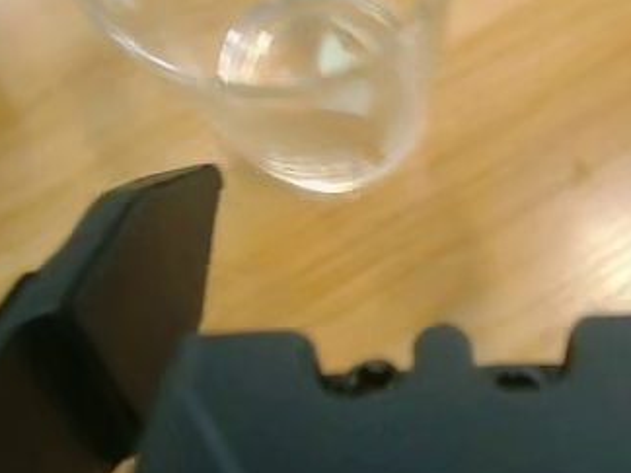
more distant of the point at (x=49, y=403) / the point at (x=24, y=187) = point at (x=24, y=187)
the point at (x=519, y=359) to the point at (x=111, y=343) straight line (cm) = 11.9
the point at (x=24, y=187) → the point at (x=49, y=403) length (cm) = 12.9
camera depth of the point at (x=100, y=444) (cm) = 9.0
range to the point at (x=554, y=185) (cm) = 17.1
